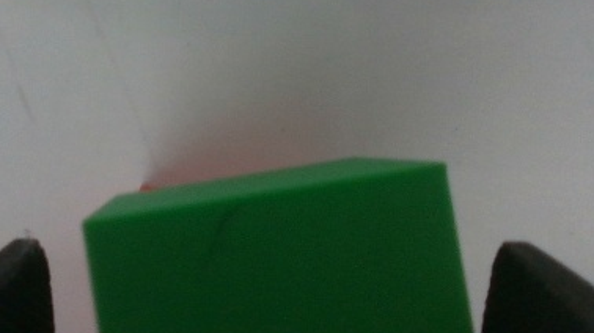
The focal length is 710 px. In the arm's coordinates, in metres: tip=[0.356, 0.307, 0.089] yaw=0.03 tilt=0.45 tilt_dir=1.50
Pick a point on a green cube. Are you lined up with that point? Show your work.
Green cube: at (274, 286)
Going straight down, the gripper lands at: (266, 299)
Error right in the picture ≈ 0.000 m
Error up in the picture ≈ 0.004 m
Picture right, in the arm's axes = (cos(yaw), sin(yaw)) = (cos(0.03), sin(0.03)) = (1.000, 0.030)
Picture up, in the arm's axes = (-sin(yaw), cos(yaw)) = (-0.030, 1.000)
Move = error right × picture right + error up × picture up = 0.000 × (1.000, 0.030) + 0.004 × (-0.030, 1.000) = (0.000, 0.004) m
Target = tip + move = (0.356, 0.307) + (0.000, 0.004) = (0.356, 0.311) m
Length of the move = √(0.000² + 0.004²) = 0.004 m
Lined up (within 0.02 m)? 0.004 < 0.02, so yes
